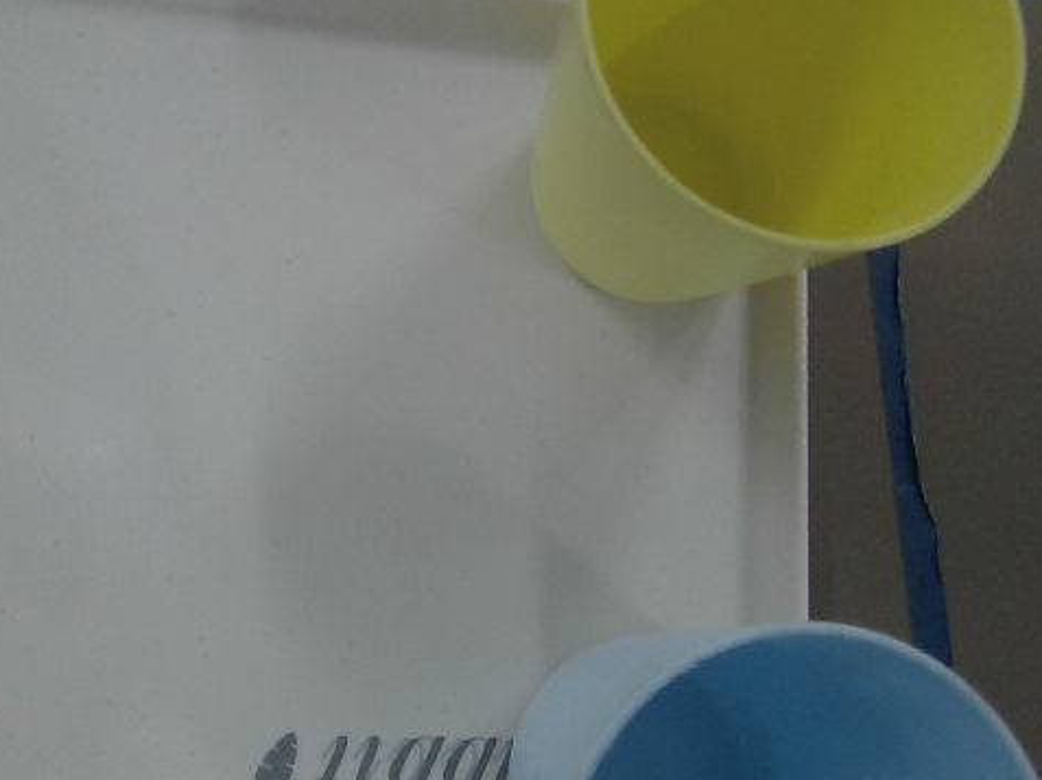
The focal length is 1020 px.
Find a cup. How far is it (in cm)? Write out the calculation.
Location: (809, 761)
Edge pixels: (512, 762), (1027, 762)
Size in the image = 1027 − 512 = 515 px
True size ≈ 9.4 cm
Depth = focal length × true size ÷ size in the image = 1020 × 9.4 ÷ 515 = 18.6 cm
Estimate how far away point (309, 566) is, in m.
0.218
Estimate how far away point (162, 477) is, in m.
0.216
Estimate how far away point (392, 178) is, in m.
0.234
